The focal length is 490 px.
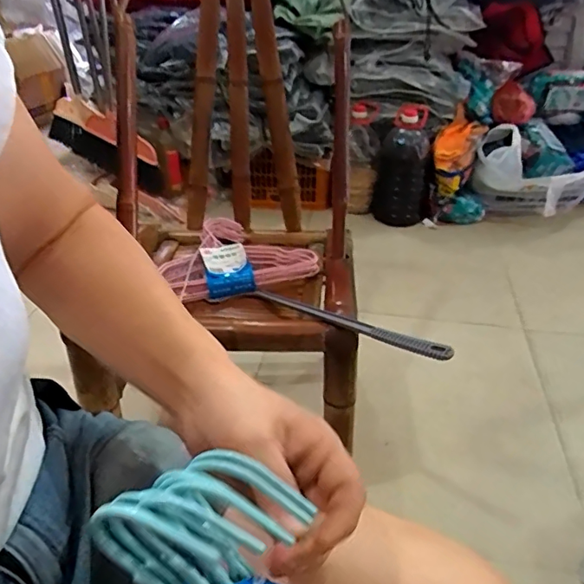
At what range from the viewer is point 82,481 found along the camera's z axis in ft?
1.182

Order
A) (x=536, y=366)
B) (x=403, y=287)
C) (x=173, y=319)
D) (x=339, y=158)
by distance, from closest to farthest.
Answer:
(x=173, y=319)
(x=339, y=158)
(x=536, y=366)
(x=403, y=287)

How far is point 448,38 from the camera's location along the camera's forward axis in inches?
59.93

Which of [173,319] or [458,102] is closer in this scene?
[173,319]

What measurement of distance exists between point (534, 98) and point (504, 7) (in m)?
0.277

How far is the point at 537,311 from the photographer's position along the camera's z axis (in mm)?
1224

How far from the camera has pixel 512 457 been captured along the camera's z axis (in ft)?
2.810

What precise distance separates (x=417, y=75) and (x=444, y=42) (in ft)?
0.435

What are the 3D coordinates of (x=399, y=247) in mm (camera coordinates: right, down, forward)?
(342, -138, 1546)

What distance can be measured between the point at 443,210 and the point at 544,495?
987mm

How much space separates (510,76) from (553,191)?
1.191 ft

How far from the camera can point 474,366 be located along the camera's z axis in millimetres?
1015

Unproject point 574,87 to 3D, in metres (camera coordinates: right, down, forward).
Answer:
(0.897, -0.645, 1.563)

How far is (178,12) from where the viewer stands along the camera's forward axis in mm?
1648

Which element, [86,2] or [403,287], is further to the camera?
[86,2]

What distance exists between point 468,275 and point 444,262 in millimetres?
100

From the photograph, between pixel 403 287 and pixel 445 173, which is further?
pixel 445 173

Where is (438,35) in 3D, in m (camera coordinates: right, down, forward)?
(0.469, -0.808, 1.586)

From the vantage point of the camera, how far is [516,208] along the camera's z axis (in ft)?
5.343

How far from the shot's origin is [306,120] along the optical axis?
1456 mm

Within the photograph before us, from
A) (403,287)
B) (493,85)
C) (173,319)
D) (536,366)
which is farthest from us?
(493,85)

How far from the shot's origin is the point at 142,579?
0.709 ft

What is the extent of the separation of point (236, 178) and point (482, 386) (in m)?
0.631
